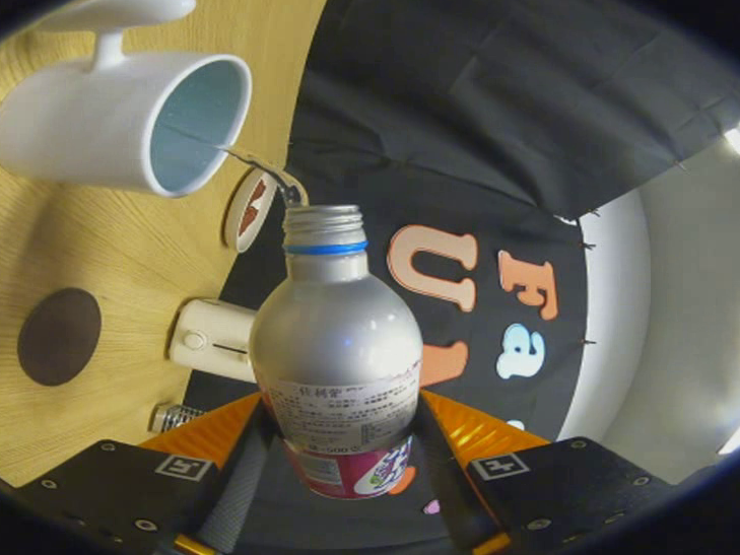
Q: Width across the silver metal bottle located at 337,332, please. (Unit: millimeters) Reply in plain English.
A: I'd estimate 60 millimeters.
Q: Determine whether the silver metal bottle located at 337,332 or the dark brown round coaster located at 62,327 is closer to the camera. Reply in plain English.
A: The silver metal bottle is nearer.
